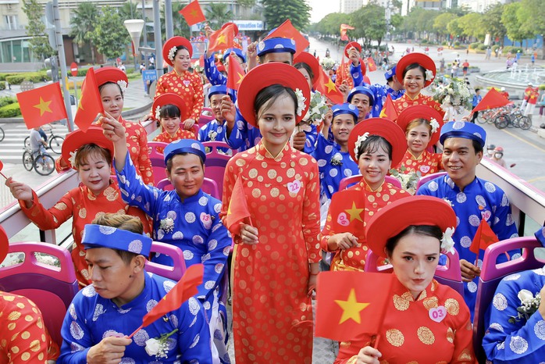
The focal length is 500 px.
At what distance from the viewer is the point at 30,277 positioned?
2.47m

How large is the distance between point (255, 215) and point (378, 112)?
4.17 metres

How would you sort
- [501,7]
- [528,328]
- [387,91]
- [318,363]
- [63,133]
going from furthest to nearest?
[501,7], [63,133], [387,91], [318,363], [528,328]

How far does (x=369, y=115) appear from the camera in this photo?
605 cm

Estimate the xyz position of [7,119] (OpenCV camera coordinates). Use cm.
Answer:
(-1197, -284, 2280)

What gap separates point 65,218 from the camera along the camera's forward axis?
3.19m

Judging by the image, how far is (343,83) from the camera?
7070 millimetres

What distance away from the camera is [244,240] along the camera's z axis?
256 centimetres

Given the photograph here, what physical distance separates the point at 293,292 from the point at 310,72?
8.35ft

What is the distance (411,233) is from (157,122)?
445 centimetres

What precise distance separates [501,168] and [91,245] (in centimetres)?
274

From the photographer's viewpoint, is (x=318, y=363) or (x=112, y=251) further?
(x=318, y=363)

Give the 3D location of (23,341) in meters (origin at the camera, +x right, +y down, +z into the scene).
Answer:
(-1.01, 0.65, 2.04)

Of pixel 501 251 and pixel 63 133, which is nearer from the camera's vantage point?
pixel 501 251

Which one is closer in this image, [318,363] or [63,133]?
[318,363]

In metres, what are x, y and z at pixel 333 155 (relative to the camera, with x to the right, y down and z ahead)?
(0.50, -0.21, 4.10)

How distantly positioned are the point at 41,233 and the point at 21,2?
49750mm

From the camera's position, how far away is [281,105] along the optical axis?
8.61 ft

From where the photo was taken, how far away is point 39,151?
43.8 ft

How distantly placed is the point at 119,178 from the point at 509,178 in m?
2.43

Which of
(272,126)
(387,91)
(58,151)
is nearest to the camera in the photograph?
(272,126)

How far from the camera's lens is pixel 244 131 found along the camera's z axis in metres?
3.83

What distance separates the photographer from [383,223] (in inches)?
82.4
